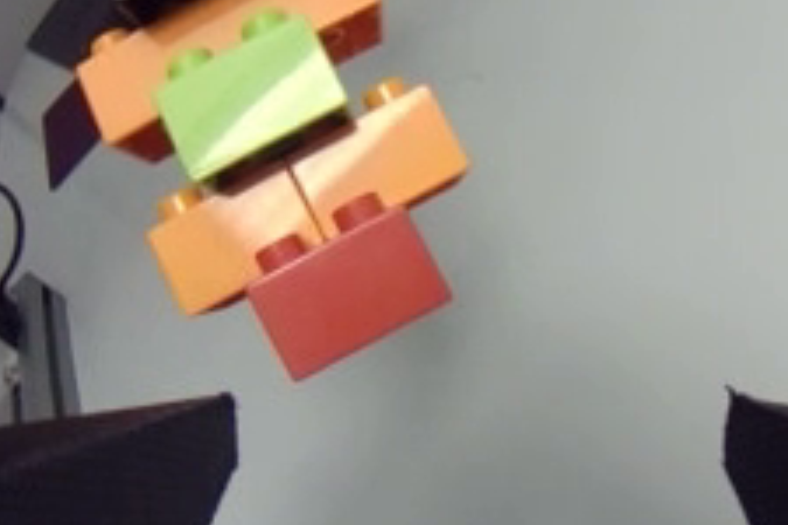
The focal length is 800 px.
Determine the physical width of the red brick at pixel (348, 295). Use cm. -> 1.9
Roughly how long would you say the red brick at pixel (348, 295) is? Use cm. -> 3.1
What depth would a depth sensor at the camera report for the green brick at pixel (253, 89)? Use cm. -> 13.4
